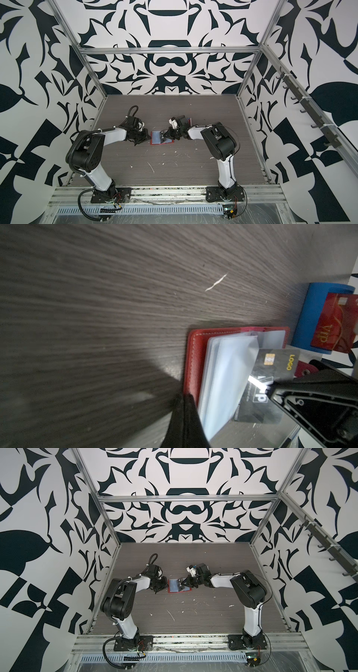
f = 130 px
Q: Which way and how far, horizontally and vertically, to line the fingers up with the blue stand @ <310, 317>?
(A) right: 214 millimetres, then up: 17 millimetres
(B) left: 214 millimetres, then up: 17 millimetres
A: A
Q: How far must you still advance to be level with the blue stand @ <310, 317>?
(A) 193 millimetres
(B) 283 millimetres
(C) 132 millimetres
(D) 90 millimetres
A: C
